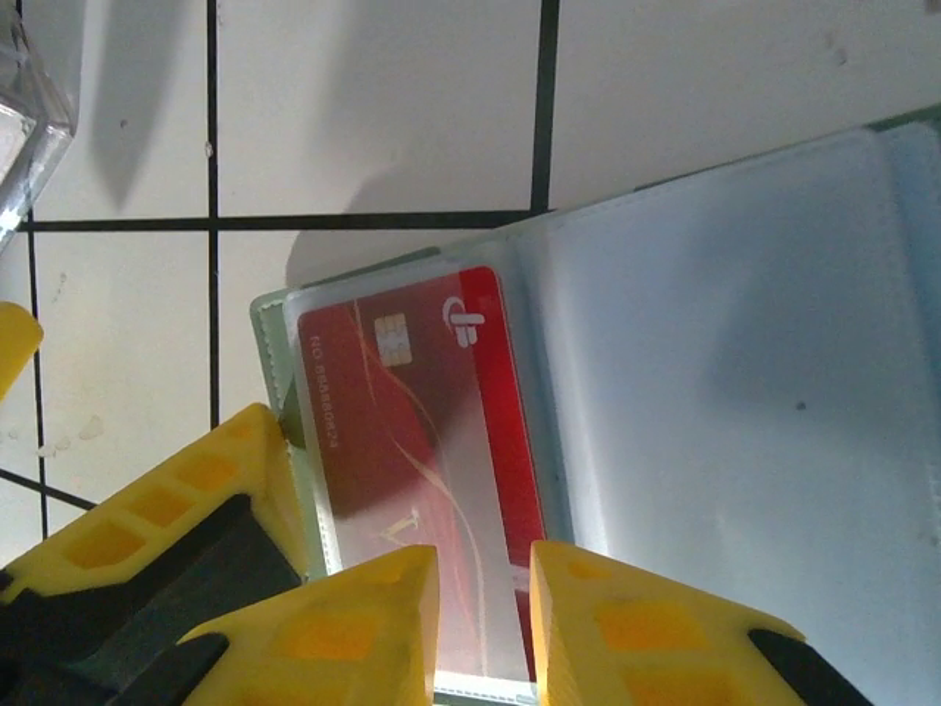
From the end effector's own viewpoint, up or down to point at the red card at (413, 389)?
up
How far must the jaws travel forward to reach the level of the red card at (413, 389)? (in meters) Round it.
0.04
Is the red card at (413, 389) positioned to the left or right of the gripper in this frame?
left
